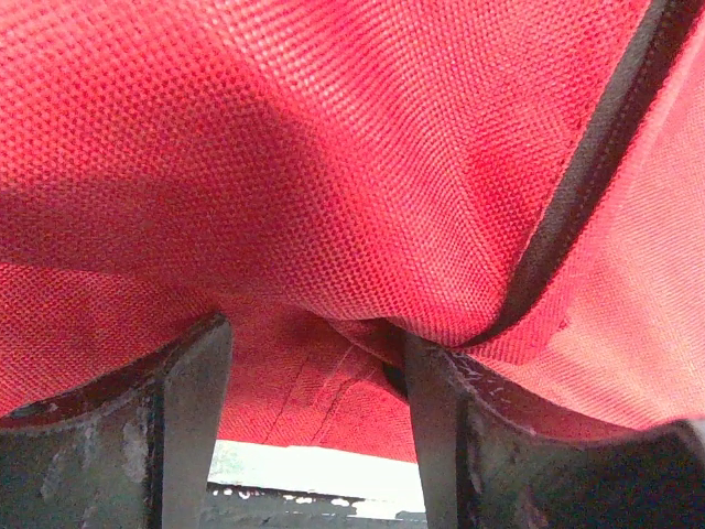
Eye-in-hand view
1. How far does the camera sit from the spot at pixel (348, 384)? Roughly is fine.
The spot at pixel (348, 384) has a depth from the camera of 17 cm.
2. Please determine how far apart the spot at pixel (215, 104) and the spot at pixel (223, 438) are. Roughly is fine.
The actual distance between the spot at pixel (215, 104) and the spot at pixel (223, 438) is close to 13 cm.
3. What's the distance to the spot at pixel (382, 478) from the camera position? Roughly is fine.
The spot at pixel (382, 478) is at a depth of 25 cm.
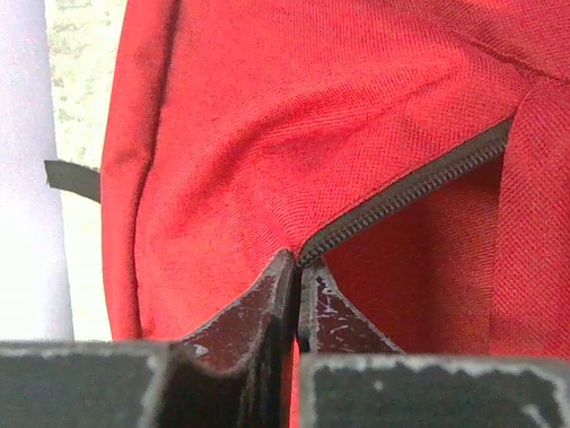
4. How far does the camera sit from the spot at pixel (481, 155)? Roughly is fine.
The spot at pixel (481, 155) has a depth from the camera of 16 cm.
5. Please determine how far apart the spot at pixel (359, 160) and the spot at pixel (473, 330) are. Roughly is fine.
The actual distance between the spot at pixel (359, 160) and the spot at pixel (473, 330) is close to 9 cm.
6. What's the distance to the spot at pixel (46, 130) from the camera position? Roughly is fine.
The spot at pixel (46, 130) is at a depth of 43 cm.
